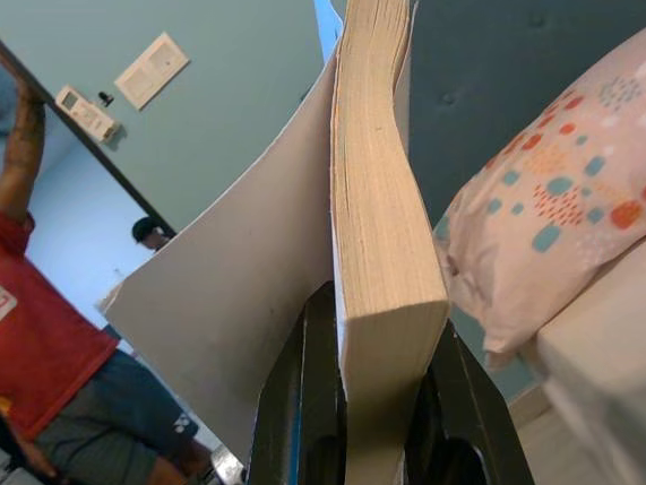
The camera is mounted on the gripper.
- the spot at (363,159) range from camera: 8 cm
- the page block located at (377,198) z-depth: 7 cm
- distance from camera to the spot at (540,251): 56 cm
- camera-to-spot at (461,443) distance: 6 cm
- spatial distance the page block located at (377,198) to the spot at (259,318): 3 cm
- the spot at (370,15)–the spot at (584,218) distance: 53 cm
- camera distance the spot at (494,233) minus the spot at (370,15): 50 cm
